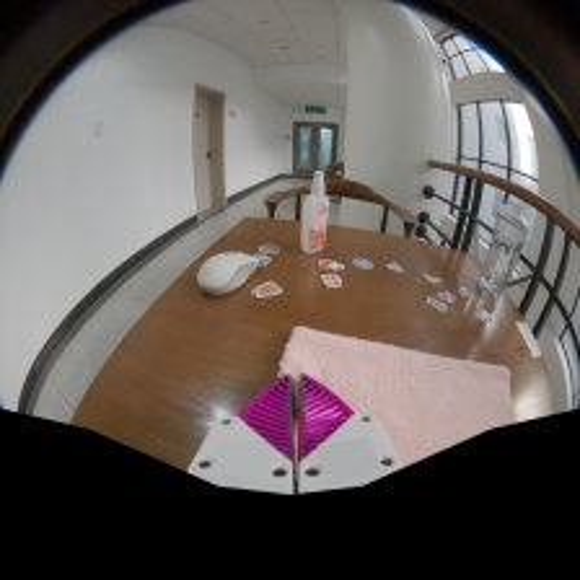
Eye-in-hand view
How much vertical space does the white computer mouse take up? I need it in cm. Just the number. 3.8
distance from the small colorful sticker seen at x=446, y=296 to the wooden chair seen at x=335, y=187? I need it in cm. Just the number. 86.3
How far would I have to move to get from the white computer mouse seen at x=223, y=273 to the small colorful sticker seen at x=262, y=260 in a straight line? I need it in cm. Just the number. 11.0
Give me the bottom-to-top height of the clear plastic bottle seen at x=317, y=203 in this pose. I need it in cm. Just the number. 13.4
